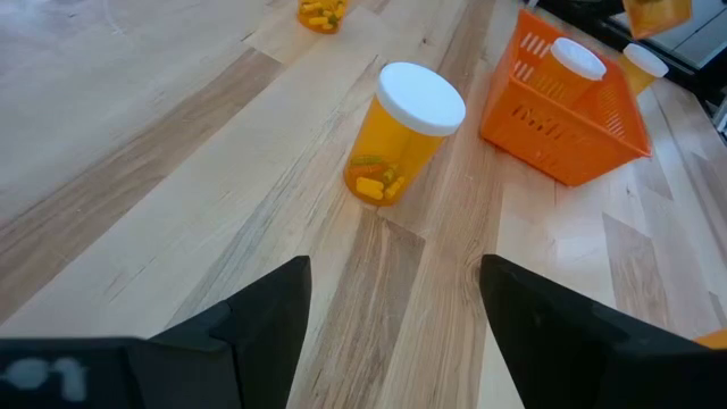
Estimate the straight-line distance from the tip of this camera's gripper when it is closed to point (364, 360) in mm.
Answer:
68

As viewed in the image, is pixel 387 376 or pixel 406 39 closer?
pixel 387 376

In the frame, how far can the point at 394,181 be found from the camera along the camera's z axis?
0.651 feet

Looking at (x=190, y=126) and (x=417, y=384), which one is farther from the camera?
(x=190, y=126)

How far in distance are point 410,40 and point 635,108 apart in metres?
0.200

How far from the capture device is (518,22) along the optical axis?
31.1 centimetres

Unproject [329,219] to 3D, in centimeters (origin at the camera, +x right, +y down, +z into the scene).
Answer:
(-1.9, 0.6, 19.5)

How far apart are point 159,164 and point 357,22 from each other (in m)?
0.238

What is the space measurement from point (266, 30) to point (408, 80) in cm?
16.1

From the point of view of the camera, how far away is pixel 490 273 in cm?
9.9

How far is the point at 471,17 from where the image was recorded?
44.9 centimetres

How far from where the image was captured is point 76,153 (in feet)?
0.546

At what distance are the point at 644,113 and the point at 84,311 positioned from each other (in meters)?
0.587

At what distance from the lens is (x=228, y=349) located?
2.28 inches

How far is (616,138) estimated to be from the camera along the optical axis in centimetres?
25.0

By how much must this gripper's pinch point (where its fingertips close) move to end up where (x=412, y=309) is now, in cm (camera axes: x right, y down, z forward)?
(1.3, 3.1, 7.1)

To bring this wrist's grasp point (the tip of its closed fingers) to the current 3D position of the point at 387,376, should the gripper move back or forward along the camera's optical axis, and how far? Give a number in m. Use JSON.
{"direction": "forward", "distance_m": 0.047}

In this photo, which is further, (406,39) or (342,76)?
(406,39)

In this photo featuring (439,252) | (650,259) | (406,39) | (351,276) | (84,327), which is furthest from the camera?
(406,39)

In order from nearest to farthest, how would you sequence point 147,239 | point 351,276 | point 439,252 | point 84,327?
point 84,327 → point 147,239 → point 351,276 → point 439,252

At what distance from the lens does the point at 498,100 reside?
26.6 cm

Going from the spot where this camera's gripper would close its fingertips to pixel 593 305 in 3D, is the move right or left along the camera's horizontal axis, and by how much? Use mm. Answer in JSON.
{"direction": "right", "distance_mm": 35}

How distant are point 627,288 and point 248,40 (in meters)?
0.316

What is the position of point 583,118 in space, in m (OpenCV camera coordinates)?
(0.148, -0.061, 0.249)

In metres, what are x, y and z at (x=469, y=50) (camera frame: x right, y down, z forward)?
(0.110, -0.168, 0.389)

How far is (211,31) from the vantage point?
25.6 centimetres

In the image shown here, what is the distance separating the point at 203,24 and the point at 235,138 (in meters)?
0.111
